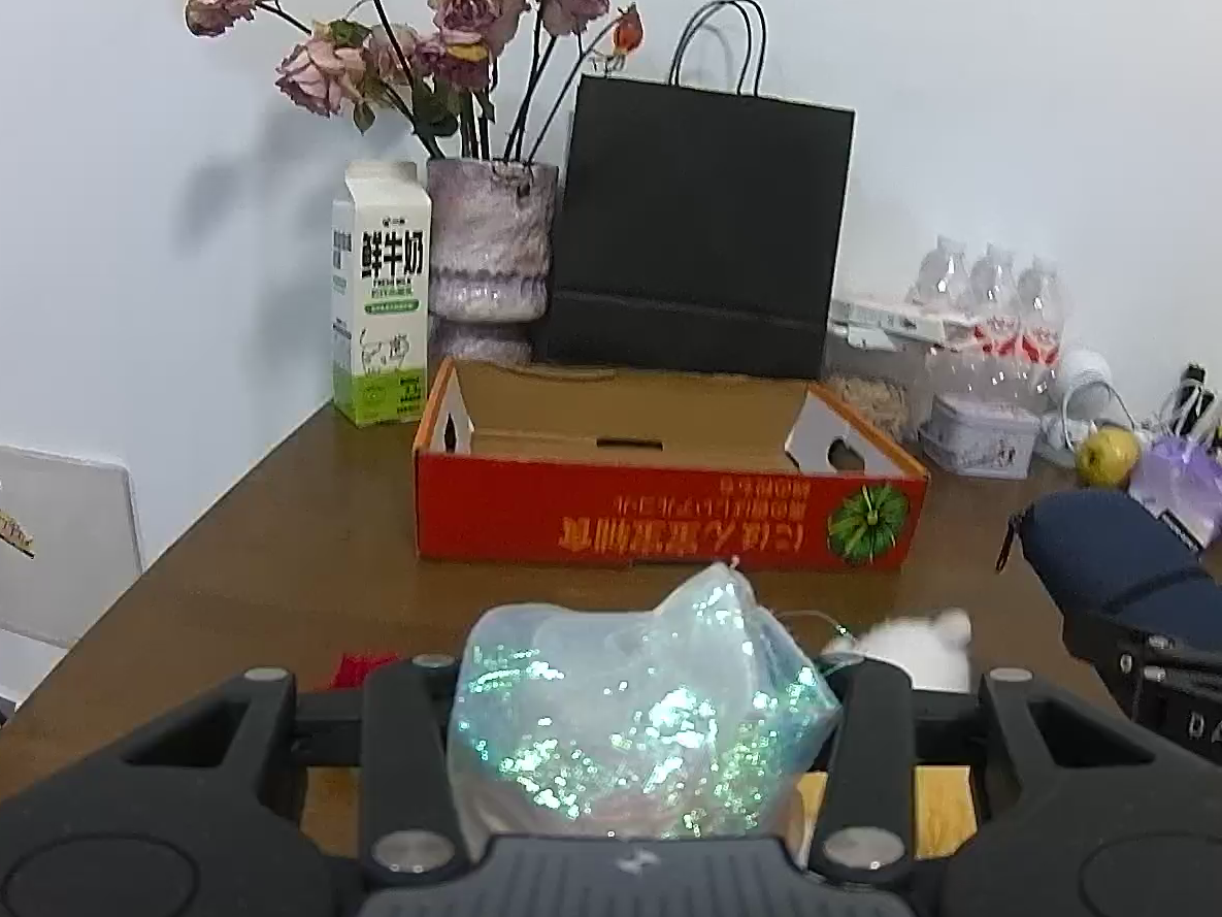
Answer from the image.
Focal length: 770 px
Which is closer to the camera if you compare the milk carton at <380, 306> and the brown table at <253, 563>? The nearer one is the brown table.
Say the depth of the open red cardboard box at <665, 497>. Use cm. I'd say 45.6cm.
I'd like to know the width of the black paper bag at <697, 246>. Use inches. Roughly 10.0in.
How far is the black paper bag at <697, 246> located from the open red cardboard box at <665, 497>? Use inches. I get 11.9in.
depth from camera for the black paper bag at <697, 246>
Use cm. 67.4cm or so.
